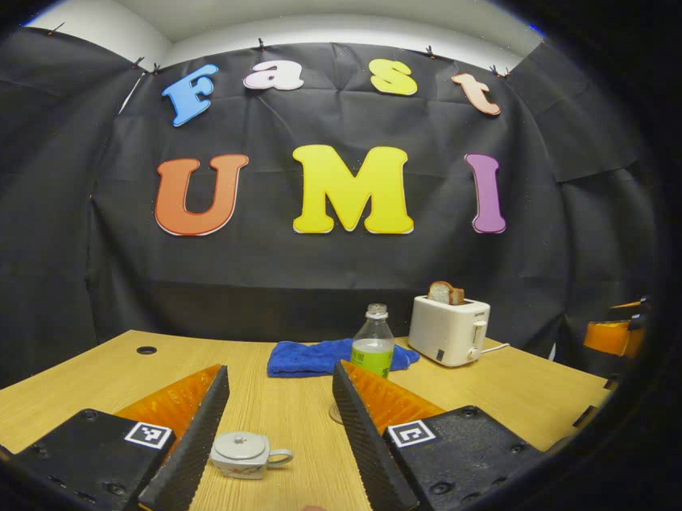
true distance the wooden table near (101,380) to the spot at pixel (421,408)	20.2 inches.
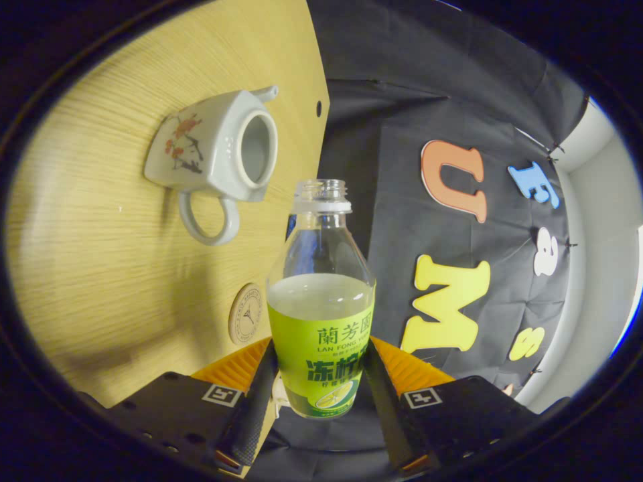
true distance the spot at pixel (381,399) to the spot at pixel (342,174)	26.6 inches.
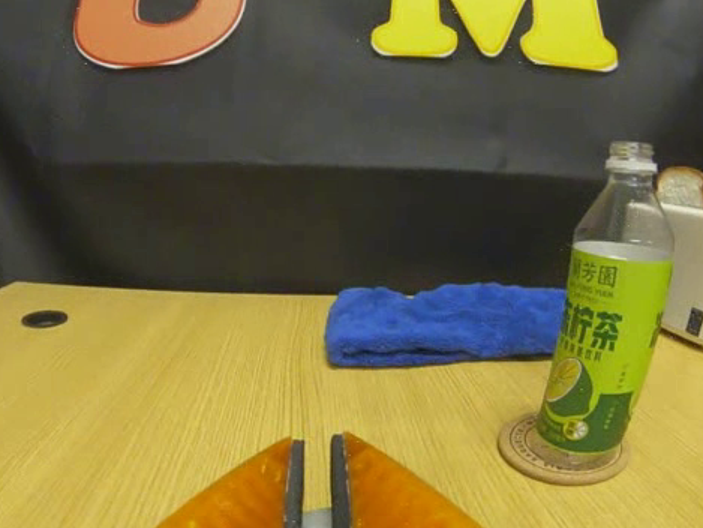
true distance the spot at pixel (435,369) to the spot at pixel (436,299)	3.8 inches.
